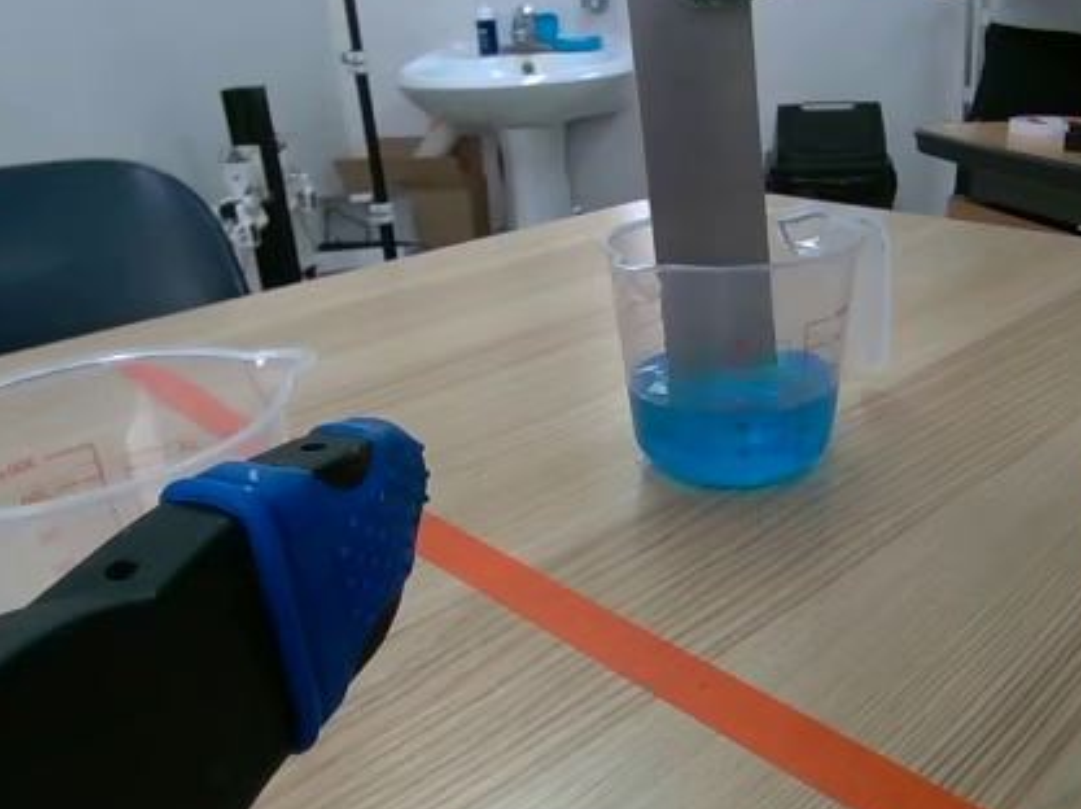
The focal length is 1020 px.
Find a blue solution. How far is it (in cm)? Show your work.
Location: (732, 426)
Edge pixels: (634, 421), (833, 417)
Size in the image = √((833 − 634)² + (421 − 417)²) = 199 px
True size ≈ 7.3 cm
Distance = focal length × true size / size in the image = 1020 × 7.3 / 199 = 37.4 cm
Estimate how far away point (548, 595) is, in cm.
31.5
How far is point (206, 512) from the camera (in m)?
0.092
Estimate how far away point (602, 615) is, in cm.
30.4
